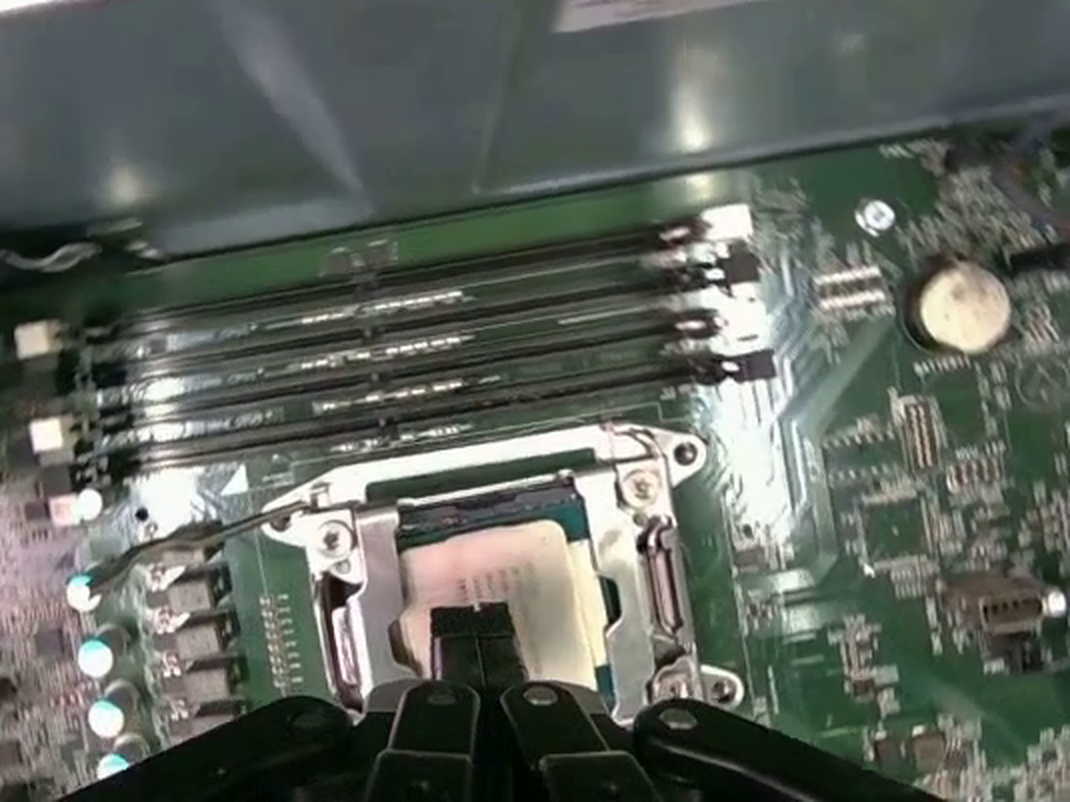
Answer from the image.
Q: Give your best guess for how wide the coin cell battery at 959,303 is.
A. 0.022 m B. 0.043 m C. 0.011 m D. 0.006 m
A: A.
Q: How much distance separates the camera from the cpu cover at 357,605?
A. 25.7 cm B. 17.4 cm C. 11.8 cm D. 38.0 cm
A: B.
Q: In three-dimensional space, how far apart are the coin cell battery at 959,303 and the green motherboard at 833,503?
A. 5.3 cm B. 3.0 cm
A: A.
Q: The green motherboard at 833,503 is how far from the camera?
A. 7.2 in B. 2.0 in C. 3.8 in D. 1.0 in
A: A.
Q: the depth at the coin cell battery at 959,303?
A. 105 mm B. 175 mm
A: B.
